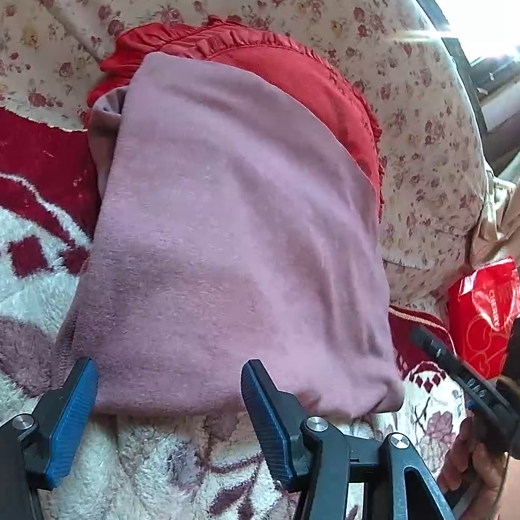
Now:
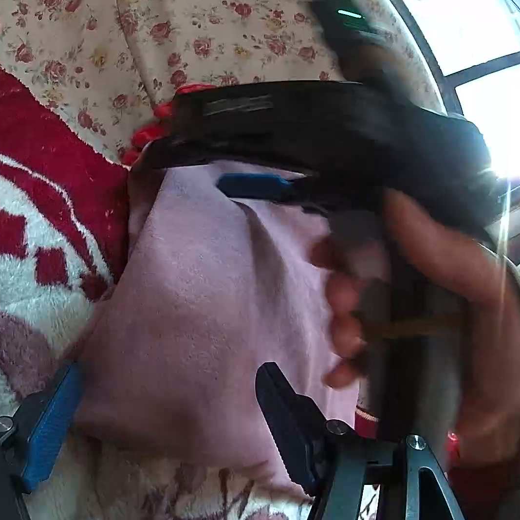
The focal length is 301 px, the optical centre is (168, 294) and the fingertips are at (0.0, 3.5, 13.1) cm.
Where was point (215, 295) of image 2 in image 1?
[196, 236]
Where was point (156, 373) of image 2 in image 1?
[151, 335]
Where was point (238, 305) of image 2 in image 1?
[225, 239]
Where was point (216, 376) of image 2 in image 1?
[215, 321]
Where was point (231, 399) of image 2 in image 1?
[240, 339]
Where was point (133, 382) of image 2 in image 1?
[130, 350]
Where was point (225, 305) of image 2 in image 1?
[209, 244]
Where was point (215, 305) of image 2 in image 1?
[198, 247]
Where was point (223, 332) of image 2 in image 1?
[213, 273]
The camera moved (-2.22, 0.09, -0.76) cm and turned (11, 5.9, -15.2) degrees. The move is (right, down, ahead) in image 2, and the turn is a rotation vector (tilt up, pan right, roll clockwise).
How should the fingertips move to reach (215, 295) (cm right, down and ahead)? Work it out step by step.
In image 1: (196, 236)
Lens distortion: small
With the camera's turn undone = (196, 236) rotated by (-11, -5.9, 15.2) degrees = (171, 299)
Disparity in x = 171 − 215 = -44 px
Pixels from centre = 171 − 168 = 3 px
Depth = (focal length × move right − pixels from centre × move ahead) ÷ disparity = (301 × (-2.22) − 3 × (-0.76)) ÷ (-44) = (-668.22 − (-2.28)) ÷ (-44) = -665.94 ÷ (-44) = 15.1 cm
Right of the camera = (x − centre x) × depth ÷ focal length = (215 − 168) × 15.1 ÷ 301 = 2.4 cm
Down from the camera = (y − centre y) × depth ÷ focal length = (295 − 294) × 15.1 ÷ 301 = 0.1 cm
From the fingertips = (right, down, depth) − fingertips = (2.4, 0.1, 15.1) − (0.0, 3.5, 13.1) = (2.4, -3.4, 2.0) cm
Between the fingers? no
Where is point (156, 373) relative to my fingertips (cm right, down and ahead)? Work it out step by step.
In image 1: (151, 335)
Lens distortion: small
With the camera's turn undone = (151, 335) rotated by (-11, -5.9, 15.2) degrees = (100, 386)
Disparity in x = 100 − 156 = -56 px
Pixels from centre = 100 − 168 = -68 px
Depth = (focal length × move right − pixels from centre × move ahead) ÷ disparity = (301 × (-2.22) − (-68) × (-0.76)) ÷ (-56) = (-668.22 − 51.68) ÷ (-56) = -719.9 ÷ (-56) = 12.9 cm
Right of the camera = (x − centre x) × depth ÷ focal length = (156 − 168) × 12.9 ÷ 301 = -0.5 cm
Down from the camera = (y − centre y) × depth ÷ focal length = (373 − 294) × 12.9 ÷ 301 = 3.4 cm
From the fingertips = (right, down, depth) − fingertips = (-0.5, 3.4, 12.9) − (0.0, 3.5, 13.1) = (-0.5, -0.1, -0.2) cm
Between the fingers? yes
